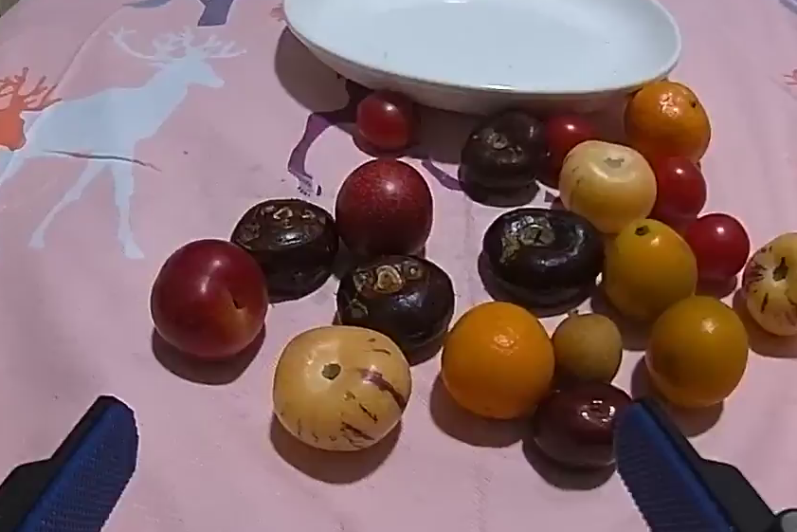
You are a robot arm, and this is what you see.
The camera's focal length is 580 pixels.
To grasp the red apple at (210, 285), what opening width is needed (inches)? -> Just about 1.6 in.
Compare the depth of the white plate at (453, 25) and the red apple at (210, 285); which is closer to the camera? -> The red apple, by the look of it.
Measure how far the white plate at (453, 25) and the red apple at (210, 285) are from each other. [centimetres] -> My estimate is 27.3 cm.
